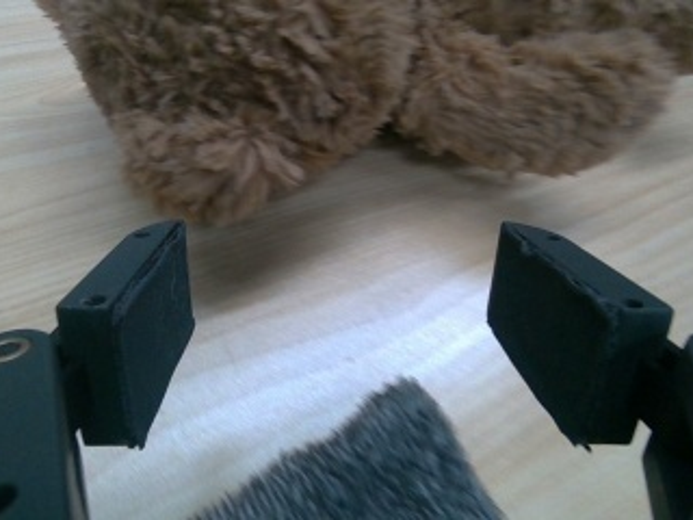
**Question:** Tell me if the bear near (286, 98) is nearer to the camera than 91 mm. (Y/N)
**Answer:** N

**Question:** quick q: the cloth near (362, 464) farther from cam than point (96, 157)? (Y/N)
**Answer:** N

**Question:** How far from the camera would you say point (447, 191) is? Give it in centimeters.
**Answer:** roughly 23.3 cm

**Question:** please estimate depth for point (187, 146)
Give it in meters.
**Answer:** roughly 0.142 m

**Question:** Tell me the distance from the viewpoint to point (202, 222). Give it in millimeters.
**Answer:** roughly 154 mm

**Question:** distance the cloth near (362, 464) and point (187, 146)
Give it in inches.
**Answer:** roughly 4.3 in

